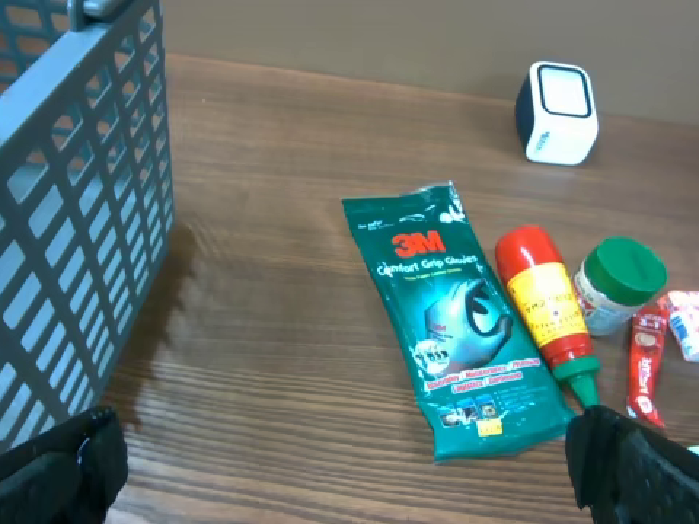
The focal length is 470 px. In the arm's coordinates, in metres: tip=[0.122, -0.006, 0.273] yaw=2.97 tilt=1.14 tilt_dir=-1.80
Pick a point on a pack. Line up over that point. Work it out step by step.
Pack: at (487, 390)
Where the gripper would land: below the picture
Offset right in the picture ≈ 0.147 m
Offset up in the picture ≈ 0.133 m
Picture right, in the arm's axes = (cos(yaw), sin(yaw)) = (cos(2.97), sin(2.97)) = (-0.985, 0.171)
Picture up, in the arm's axes = (-sin(yaw), cos(yaw)) = (-0.171, -0.985)
Move = offset right × picture right + offset up × picture up = 0.147 × (-0.985, 0.171) + 0.133 × (-0.171, -0.985) = (-0.168, -0.106) m
Target = tip + move = (0.122, -0.006) + (-0.168, -0.106) = (-0.046, -0.112) m
Length of the move = √((-0.168)² + (-0.106)²) = 0.199 m
Lined up before moving (within 0.02 m)? 0.199 ≥ 0.02, so no
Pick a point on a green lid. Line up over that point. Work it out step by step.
Green lid: at (625, 270)
Where the gripper would land: below the picture
Offset right in the picture ≈ 0.273 m
Offset up in the picture ≈ 0.231 m
Picture right, in the arm's axes = (cos(yaw), sin(yaw)) = (cos(2.97), sin(2.97)) = (-0.985, 0.171)
Picture up, in the arm's axes = (-sin(yaw), cos(yaw)) = (-0.171, -0.985)
Move = offset right × picture right + offset up × picture up = 0.273 × (-0.985, 0.171) + 0.231 × (-0.171, -0.985) = (-0.308, -0.181) m
Target = tip + move = (0.122, -0.006) + (-0.308, -0.181) = (-0.186, -0.187) m
Length of the move = √((-0.308)² + (-0.181)²) = 0.357 m
Lined up before moving (within 0.02 m)? 0.357 ≥ 0.02, so no
